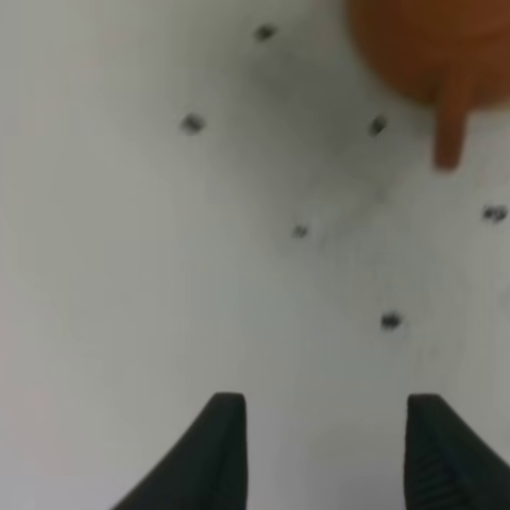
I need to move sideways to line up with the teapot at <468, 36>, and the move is 6.3 cm right.
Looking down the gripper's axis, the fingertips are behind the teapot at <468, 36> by 18.6 cm.
